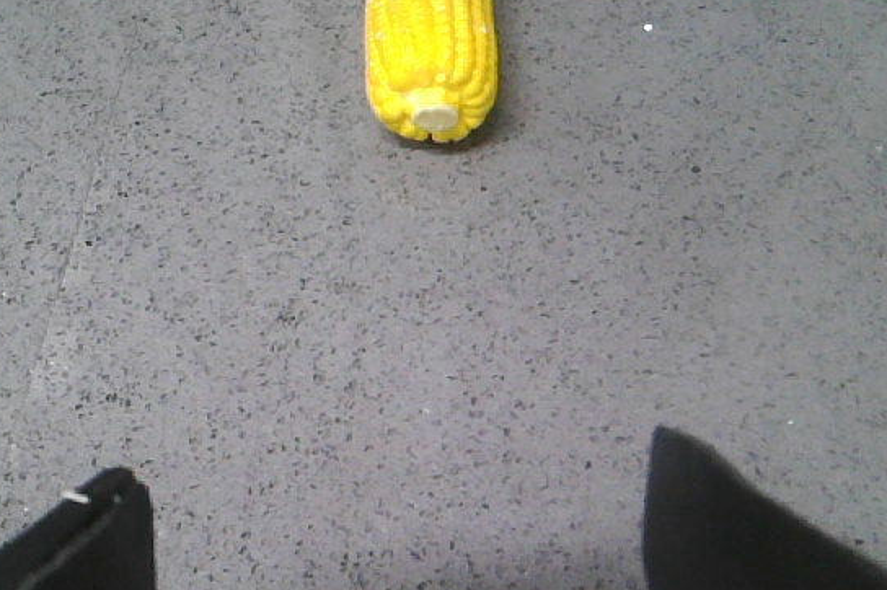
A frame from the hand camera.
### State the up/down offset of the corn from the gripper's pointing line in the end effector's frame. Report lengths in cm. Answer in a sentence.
To bring the jaws onto the corn vertically in the wrist view, the gripper should travel 6.1 centimeters up.

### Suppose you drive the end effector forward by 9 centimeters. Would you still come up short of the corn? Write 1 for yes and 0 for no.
1

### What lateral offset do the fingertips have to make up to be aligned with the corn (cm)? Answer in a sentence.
The lateral shift required before the jaws line up with the corn is 1.1 centimeters right.

